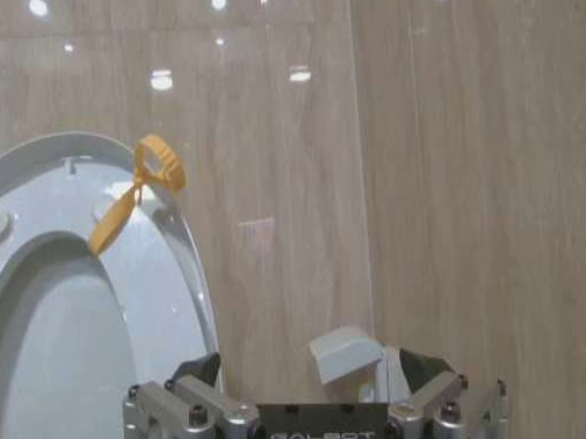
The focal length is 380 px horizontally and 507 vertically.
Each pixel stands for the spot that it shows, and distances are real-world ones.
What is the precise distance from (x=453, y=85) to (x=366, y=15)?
0.311 m

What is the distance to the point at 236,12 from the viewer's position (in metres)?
0.760

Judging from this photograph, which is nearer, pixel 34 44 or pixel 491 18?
pixel 491 18

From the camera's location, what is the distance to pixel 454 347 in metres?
0.463

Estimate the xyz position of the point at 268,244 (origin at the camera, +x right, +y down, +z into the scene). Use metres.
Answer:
(-0.048, 0.037, 0.737)

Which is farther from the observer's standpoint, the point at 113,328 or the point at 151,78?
the point at 151,78

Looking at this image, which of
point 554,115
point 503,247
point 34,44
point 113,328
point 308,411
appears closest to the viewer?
point 308,411

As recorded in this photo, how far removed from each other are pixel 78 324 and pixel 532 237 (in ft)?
1.598

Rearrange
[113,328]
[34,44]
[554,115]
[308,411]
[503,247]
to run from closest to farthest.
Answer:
1. [308,411]
2. [554,115]
3. [503,247]
4. [113,328]
5. [34,44]

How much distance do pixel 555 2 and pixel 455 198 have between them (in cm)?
18.5

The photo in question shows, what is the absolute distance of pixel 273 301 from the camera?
2.402 feet

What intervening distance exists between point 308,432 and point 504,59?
0.353m

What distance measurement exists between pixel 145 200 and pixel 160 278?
0.249ft

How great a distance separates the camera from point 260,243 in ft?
2.414

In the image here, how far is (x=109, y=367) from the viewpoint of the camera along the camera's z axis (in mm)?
429

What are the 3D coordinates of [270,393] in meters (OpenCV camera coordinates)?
(-0.044, 0.256, 0.724)

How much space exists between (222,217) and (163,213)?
278 millimetres

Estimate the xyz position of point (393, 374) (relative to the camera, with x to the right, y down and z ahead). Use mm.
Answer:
(164, 189, 596)

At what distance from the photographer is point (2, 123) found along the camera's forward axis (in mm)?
700

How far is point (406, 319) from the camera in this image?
59.5 centimetres

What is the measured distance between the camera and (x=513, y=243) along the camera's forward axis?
355 millimetres

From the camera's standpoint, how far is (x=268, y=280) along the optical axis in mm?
734

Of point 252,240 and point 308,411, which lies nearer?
point 308,411
